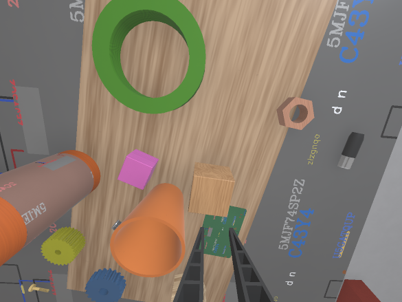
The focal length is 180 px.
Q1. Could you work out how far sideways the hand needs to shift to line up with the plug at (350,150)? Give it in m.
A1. That's 0.165 meters right.

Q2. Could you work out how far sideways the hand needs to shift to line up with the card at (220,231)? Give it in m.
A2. That's 0.014 meters right.

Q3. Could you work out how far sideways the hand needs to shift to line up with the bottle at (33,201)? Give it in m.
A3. That's 0.143 meters left.

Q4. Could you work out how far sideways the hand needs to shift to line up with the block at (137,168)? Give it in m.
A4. That's 0.082 meters left.

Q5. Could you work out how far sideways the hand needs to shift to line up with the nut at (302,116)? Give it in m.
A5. That's 0.103 meters right.

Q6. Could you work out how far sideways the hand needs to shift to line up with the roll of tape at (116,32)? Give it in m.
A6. That's 0.093 meters left.

